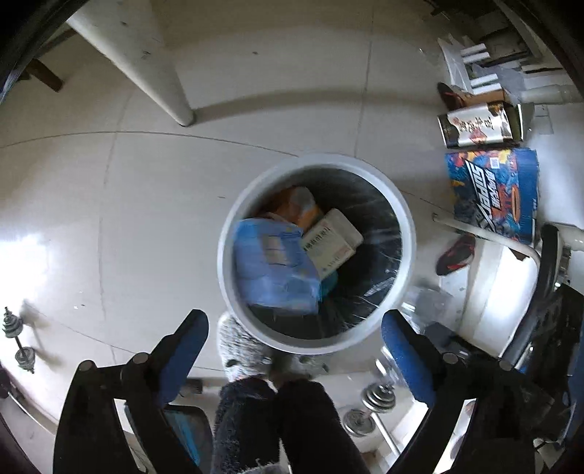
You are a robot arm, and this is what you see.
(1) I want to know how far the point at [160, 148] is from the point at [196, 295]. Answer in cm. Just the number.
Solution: 36.3
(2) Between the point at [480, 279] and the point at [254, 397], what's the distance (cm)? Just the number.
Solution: 95.8
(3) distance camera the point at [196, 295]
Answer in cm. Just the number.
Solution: 50.1
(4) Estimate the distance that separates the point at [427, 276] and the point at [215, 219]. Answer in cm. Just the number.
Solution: 66.4
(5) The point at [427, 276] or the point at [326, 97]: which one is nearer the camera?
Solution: point at [326, 97]
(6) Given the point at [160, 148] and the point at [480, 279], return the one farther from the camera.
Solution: point at [480, 279]
